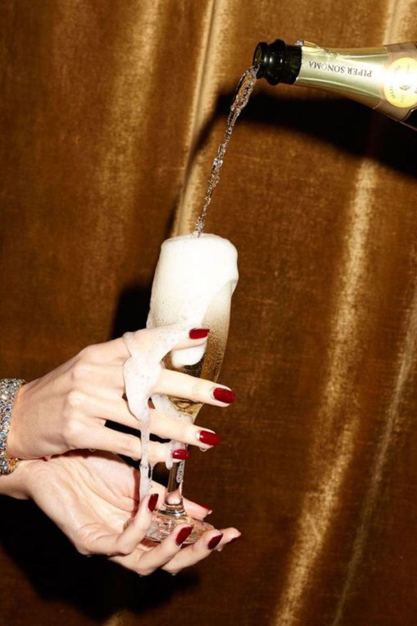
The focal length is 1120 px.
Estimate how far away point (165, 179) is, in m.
1.129
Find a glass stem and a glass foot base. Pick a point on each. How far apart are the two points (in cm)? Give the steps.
Glass stem: pixel (175, 491), depth: about 87.9 cm
Glass foot base: pixel (173, 521), depth: about 86.7 cm
Gap across the image: about 2.2 cm
Depth gap = 87.9 - 86.7 = 1.2 cm
Straight-line distance = sqrt(gap across the image^2 + depth gap^2) = sqrt(2.2^2 + 1.2^2) = 2.5 cm
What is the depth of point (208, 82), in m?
1.093
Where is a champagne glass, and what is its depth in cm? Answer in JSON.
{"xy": [192, 306], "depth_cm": 81.7}
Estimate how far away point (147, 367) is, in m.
0.768
